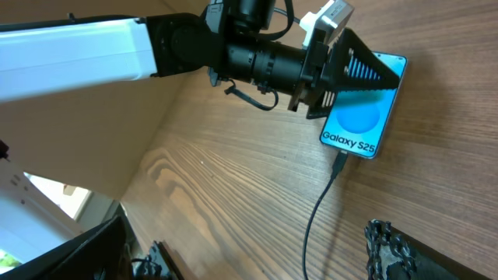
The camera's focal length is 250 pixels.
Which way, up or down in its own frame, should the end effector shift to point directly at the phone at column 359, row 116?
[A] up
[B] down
[B] down
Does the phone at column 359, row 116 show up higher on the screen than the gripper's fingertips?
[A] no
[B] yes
[B] yes
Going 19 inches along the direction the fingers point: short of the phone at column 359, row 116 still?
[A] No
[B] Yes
[A] No
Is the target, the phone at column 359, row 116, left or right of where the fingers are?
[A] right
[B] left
[A] right
